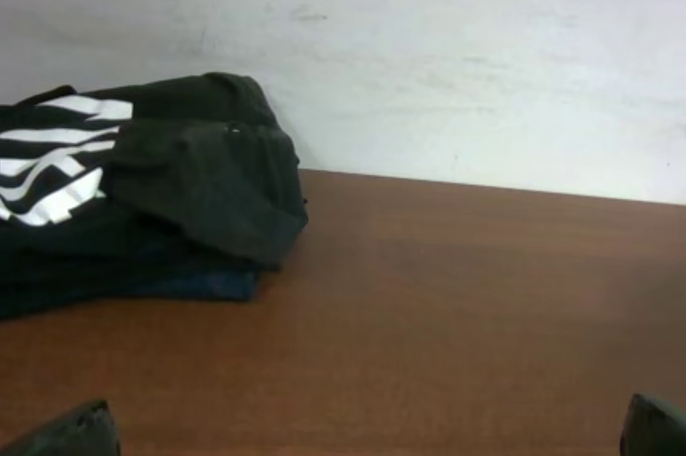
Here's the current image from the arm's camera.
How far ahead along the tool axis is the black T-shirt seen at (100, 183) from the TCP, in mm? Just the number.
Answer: 267
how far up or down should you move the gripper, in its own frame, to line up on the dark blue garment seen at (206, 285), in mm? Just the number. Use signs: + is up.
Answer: -126
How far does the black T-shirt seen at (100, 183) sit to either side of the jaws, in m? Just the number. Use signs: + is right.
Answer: -0.189
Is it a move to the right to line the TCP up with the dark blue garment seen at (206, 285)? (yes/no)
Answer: no
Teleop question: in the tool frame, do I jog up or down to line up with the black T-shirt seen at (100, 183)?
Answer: down
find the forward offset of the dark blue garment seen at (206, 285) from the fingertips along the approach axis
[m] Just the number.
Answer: 0.258
